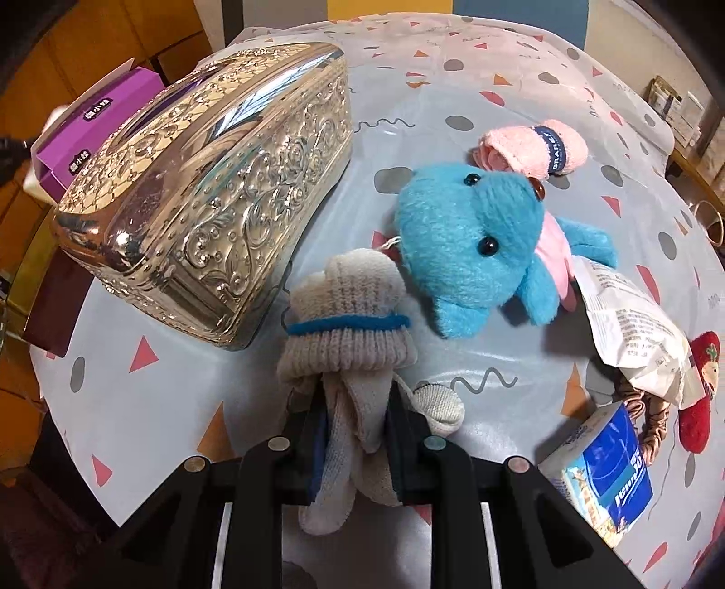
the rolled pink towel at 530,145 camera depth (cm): 14
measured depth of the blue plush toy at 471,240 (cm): 10
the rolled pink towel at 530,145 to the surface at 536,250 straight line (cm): 10
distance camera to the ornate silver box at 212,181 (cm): 8
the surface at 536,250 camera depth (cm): 11
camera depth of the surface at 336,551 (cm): 10
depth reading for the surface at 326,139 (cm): 13
